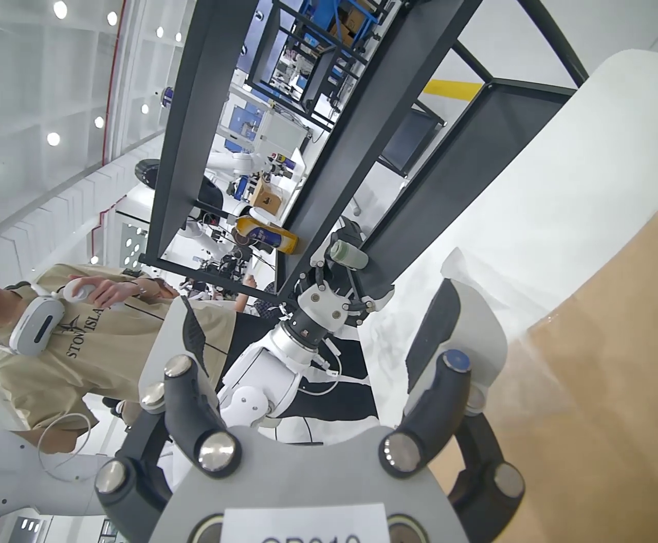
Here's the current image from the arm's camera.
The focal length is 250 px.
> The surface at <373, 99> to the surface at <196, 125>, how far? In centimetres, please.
~40.1 cm
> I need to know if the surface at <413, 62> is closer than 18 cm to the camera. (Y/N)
N
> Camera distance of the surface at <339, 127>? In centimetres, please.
~72.6 cm
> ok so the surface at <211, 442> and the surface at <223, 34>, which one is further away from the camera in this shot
the surface at <223, 34>
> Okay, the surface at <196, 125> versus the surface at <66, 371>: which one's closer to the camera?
the surface at <196, 125>
